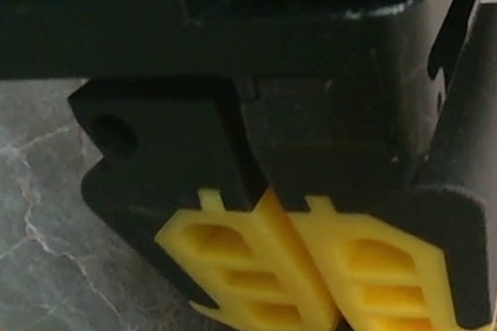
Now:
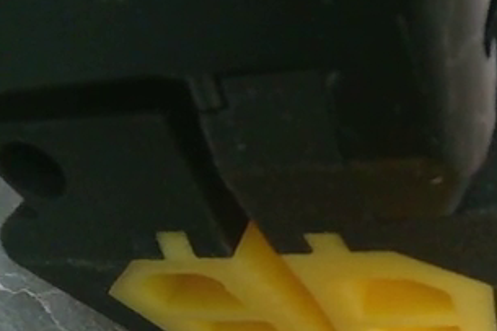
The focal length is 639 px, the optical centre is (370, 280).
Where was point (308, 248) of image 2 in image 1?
[307, 208]
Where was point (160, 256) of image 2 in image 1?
[198, 208]
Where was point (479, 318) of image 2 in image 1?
[436, 280]
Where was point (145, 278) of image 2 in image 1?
[184, 226]
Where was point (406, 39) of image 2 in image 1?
[379, 58]
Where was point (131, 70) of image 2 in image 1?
[202, 65]
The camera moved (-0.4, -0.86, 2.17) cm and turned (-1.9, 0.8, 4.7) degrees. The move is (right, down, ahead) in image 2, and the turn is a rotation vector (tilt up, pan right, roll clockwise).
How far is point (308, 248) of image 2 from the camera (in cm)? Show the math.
Match in image 1: (307, 208)
Lens distortion: small
With the camera's turn undone = (307, 208) rotated by (1.9, -0.8, -4.7) degrees = (291, 192)
Parallax in y = 192 - 248 = -56 px
Pixels from centre = 192 - 280 = -88 px
Depth = (focal length * move down - pixels from centre * move ahead) / parallax = (639 * (-0.86) - (-88) * 2.17) / (-56) = (-549.54 - (-190.96)) / (-56) = -358.58 / (-56) = 6.4 cm
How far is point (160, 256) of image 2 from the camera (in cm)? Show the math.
Match in image 1: (198, 208)
Lens distortion: small
With the camera's turn undone = (198, 208) rotated by (1.9, -0.8, -4.7) degrees = (181, 201)
Parallax in y = 201 - 256 = -55 px
Pixels from centre = 201 - 280 = -79 px
Depth = (focal length * move down - pixels from centre * move ahead) / parallax = (639 * (-0.86) - (-79) * 2.17) / (-55) = (-549.54 - (-171.43)) / (-55) = -378.11 / (-55) = 6.9 cm
